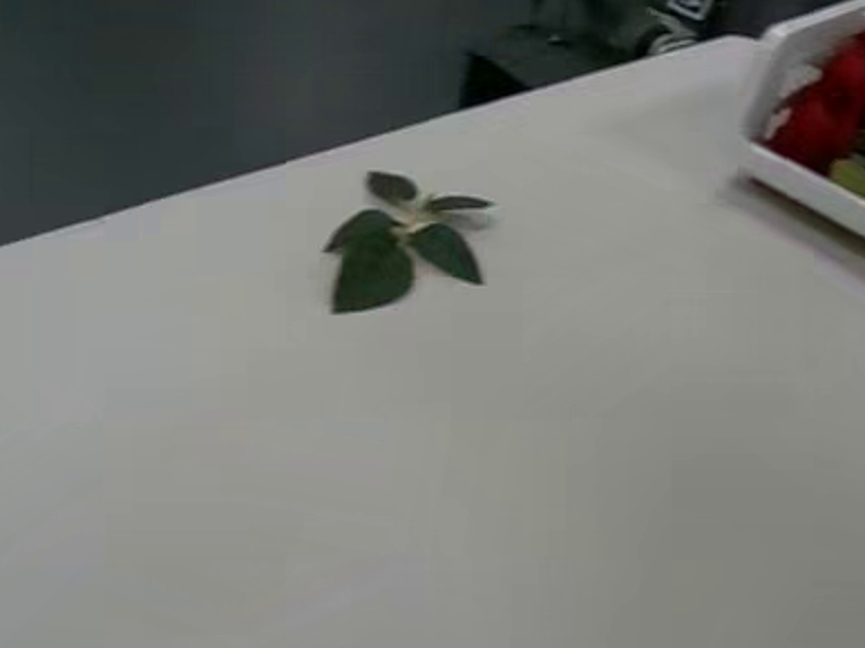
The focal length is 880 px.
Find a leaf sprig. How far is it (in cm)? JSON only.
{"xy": [374, 258], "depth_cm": 52.1}
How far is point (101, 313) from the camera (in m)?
0.439
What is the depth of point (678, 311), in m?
0.580
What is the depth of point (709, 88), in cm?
91.4
